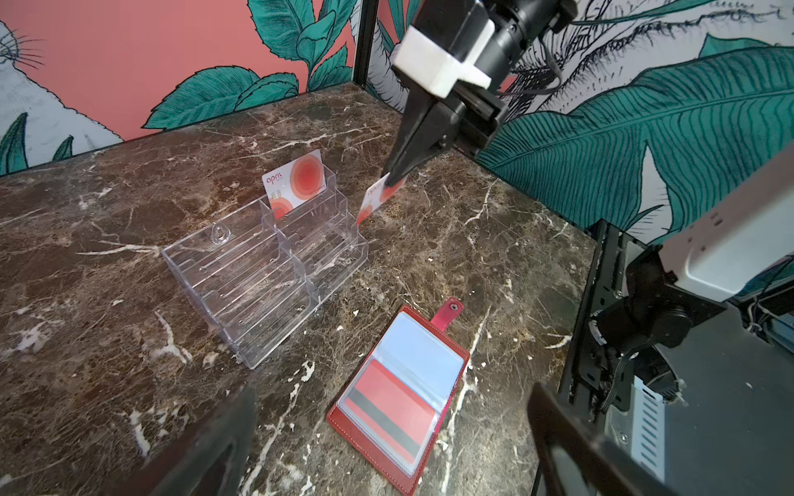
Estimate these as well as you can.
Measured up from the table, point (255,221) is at 78 millimetres.
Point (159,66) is 77 millimetres above the table.
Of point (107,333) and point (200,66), point (200,66) is higher.
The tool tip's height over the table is 229 millimetres.
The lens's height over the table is 331 millimetres.
